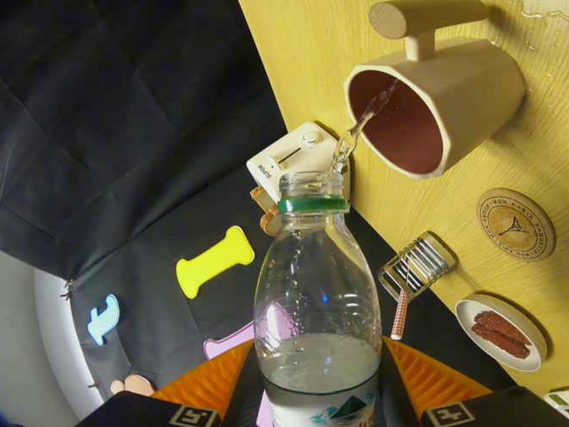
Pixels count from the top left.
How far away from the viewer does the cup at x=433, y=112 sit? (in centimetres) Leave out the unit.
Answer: 10.5
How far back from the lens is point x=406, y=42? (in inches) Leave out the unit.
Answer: 3.9
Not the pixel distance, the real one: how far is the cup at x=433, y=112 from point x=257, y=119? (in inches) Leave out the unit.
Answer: 39.0
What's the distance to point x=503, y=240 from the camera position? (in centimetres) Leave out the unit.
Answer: 23.1
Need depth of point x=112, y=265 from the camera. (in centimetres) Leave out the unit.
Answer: 110.9
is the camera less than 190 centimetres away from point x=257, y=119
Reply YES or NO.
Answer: YES
